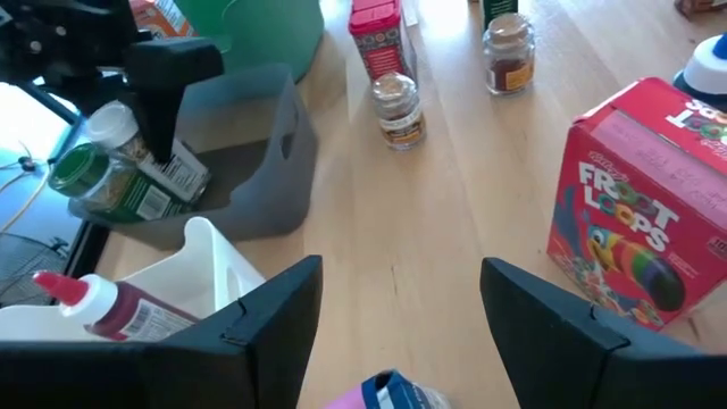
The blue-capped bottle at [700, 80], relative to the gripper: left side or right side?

That's right.

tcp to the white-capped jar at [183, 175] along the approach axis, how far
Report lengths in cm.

Roughly 24.3 cm ahead of the tips.

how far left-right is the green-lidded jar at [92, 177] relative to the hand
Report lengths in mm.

Just about 225 mm to the left.

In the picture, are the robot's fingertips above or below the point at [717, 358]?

In the picture, the robot's fingertips are above the point at [717, 358].

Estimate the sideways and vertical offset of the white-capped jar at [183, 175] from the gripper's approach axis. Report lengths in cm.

Go 18.7 cm to the left and 3.5 cm down.

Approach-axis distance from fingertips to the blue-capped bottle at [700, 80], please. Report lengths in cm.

The blue-capped bottle at [700, 80]: 9.6 cm.

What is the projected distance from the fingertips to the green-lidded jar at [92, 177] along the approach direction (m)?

Close to 0.178 m.

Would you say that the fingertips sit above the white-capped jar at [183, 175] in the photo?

No.

